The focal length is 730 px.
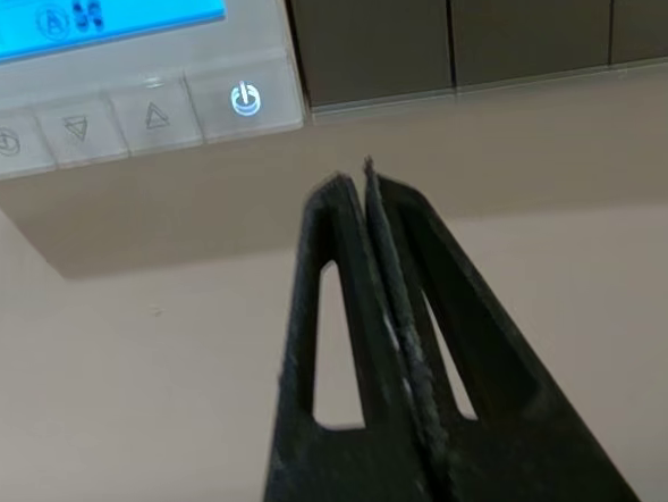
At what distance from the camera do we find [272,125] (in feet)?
0.456

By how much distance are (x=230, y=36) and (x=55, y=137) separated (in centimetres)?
4.1

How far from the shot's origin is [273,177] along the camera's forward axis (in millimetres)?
168

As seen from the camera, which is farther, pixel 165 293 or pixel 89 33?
pixel 165 293

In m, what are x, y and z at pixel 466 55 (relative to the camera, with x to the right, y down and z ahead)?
(0.024, -0.035, 0.134)

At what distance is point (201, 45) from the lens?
0.130 m

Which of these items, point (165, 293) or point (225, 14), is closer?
point (225, 14)

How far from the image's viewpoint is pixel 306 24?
0.428 ft

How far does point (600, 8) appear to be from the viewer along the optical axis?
0.131m

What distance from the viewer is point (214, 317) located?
194 millimetres

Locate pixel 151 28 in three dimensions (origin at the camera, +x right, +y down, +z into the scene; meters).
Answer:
(-0.033, -0.039, 0.127)

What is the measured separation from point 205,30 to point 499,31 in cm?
5.2

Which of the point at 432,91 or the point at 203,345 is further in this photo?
the point at 203,345

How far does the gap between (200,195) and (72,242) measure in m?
0.036

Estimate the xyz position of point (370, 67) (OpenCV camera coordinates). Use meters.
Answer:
(0.006, -0.034, 0.135)

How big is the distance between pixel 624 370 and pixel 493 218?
6.9cm

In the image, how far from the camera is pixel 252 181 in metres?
0.168

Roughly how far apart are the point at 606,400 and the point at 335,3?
14.8 centimetres

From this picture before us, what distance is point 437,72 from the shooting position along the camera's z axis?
0.447 ft

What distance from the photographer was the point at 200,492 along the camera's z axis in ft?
0.794

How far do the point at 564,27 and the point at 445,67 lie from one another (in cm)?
2.1
